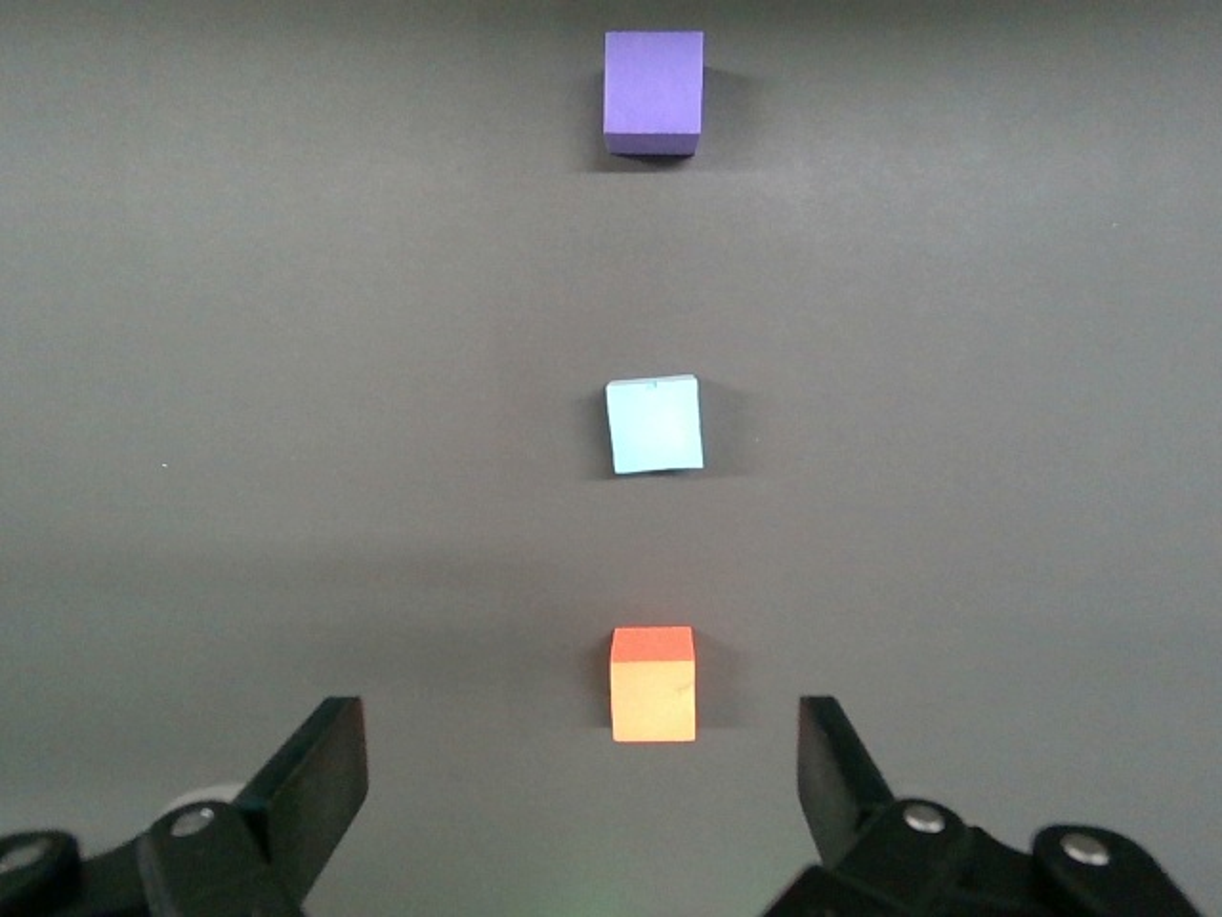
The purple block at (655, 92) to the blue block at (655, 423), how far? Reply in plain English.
It comes to 20.7 centimetres.
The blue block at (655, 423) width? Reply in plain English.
6.2 centimetres
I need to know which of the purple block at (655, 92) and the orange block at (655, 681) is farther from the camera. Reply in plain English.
The orange block, by depth.
